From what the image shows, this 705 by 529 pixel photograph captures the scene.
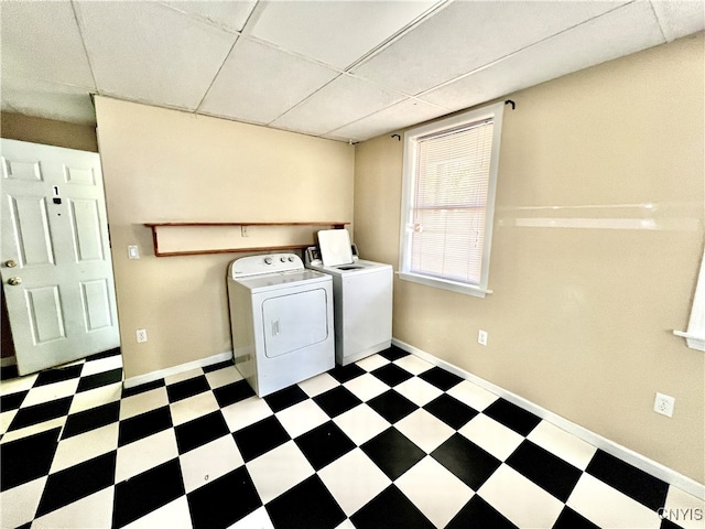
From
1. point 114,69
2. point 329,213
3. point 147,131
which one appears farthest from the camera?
point 329,213

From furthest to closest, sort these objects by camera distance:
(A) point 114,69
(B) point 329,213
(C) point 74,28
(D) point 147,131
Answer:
(B) point 329,213 → (D) point 147,131 → (A) point 114,69 → (C) point 74,28

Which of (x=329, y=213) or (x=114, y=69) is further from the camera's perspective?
(x=329, y=213)

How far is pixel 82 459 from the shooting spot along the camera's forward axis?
5.18ft

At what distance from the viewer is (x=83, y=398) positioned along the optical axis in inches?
83.0

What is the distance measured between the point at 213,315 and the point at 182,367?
51cm

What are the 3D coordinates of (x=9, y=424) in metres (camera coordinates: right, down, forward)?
(-2.26, 1.06, 1.83)

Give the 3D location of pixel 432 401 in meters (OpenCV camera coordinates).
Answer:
(0.61, 1.04, 2.10)

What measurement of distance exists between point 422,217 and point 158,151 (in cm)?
227

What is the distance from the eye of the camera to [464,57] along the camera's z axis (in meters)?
1.45

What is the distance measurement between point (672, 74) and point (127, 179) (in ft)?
10.8

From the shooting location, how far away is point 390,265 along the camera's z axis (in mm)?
2922

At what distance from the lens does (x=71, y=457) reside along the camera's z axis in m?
1.58

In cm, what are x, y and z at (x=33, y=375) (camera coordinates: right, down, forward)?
(-276, 96, 239)

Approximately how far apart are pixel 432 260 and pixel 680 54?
179 cm

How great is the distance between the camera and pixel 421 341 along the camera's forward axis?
8.98ft

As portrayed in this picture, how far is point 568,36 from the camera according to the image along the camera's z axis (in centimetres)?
128

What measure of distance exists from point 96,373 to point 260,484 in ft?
6.78

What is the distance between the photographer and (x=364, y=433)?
179 cm

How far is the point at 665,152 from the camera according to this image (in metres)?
1.36

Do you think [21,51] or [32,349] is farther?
[32,349]

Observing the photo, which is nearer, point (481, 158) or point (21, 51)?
point (21, 51)

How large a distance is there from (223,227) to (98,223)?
4.14 feet
